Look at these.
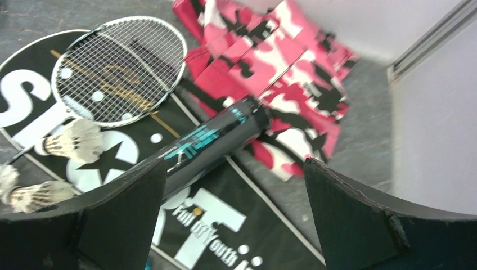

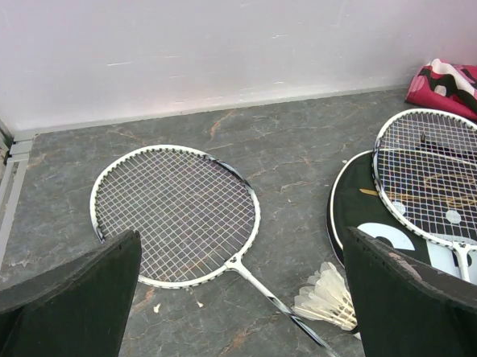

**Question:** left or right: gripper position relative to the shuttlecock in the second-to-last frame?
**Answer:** right

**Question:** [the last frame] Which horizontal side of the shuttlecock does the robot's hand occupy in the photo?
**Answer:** left

